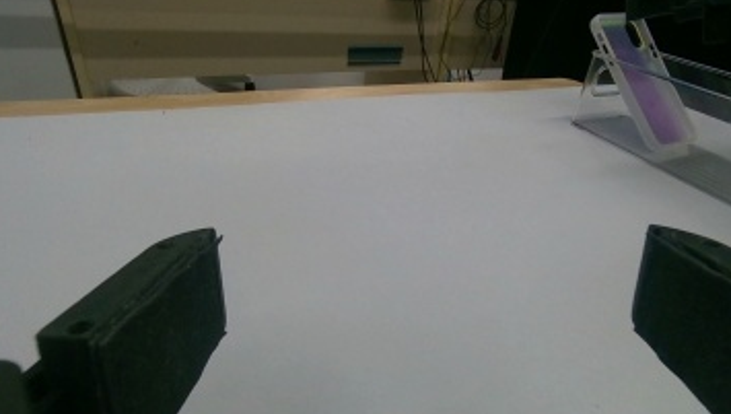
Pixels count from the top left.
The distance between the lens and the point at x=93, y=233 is 239mm.
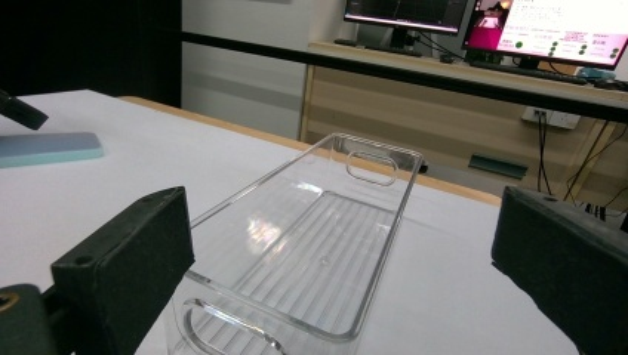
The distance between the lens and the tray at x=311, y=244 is 283mm.
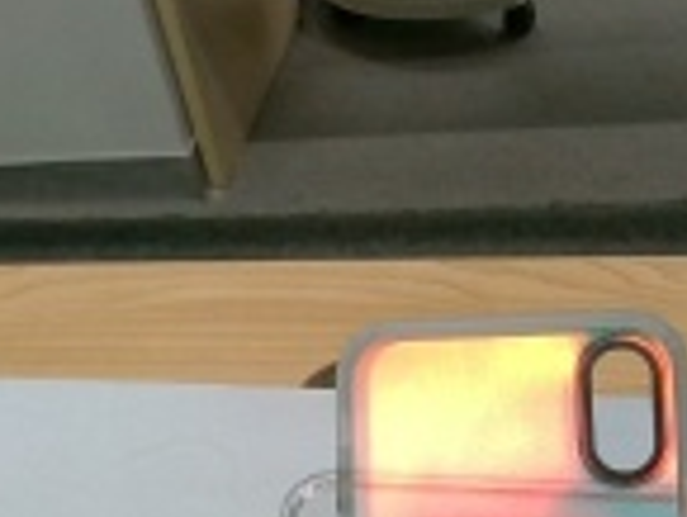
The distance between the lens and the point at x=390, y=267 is 439mm.
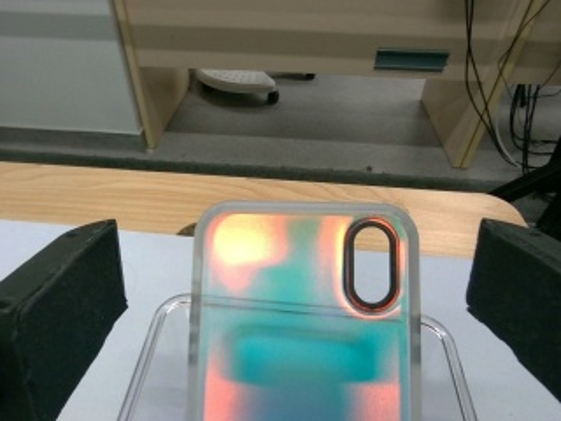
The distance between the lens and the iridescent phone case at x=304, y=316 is 130mm.
